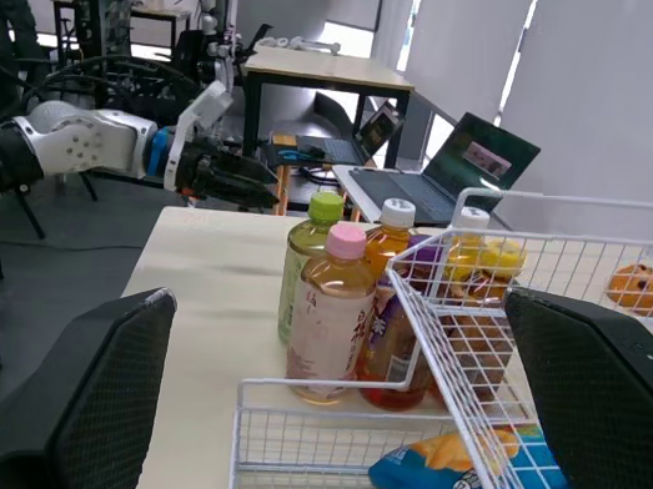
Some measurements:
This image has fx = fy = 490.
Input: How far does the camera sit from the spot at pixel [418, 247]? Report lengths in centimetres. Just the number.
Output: 28
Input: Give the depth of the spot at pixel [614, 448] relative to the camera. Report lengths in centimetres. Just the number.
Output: 7
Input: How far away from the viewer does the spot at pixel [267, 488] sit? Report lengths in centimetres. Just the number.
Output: 35
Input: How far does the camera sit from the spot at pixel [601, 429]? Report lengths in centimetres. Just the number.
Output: 7
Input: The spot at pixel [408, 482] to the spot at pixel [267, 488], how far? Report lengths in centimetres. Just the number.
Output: 10
